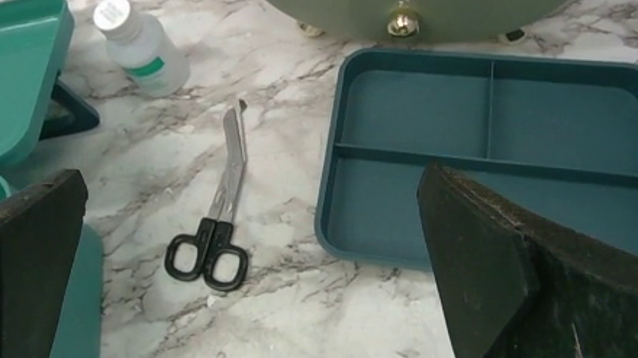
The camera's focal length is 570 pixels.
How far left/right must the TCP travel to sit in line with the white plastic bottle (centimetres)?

left by 9.0

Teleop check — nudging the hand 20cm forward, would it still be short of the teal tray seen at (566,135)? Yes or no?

No

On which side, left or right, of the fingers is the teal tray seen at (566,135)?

right

